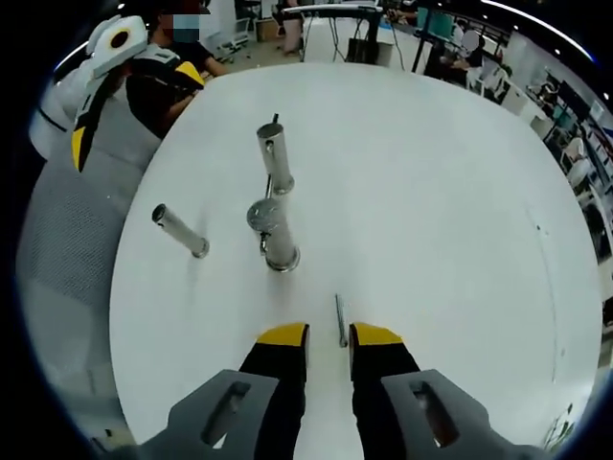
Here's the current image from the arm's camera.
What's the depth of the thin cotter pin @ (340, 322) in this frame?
0.135 m
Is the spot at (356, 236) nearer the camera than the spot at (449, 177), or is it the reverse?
The spot at (356, 236)
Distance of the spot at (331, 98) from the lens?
0.270 m
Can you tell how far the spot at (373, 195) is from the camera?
0.185 m
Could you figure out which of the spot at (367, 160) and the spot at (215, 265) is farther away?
The spot at (367, 160)
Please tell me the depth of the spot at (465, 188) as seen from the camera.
0.195 m
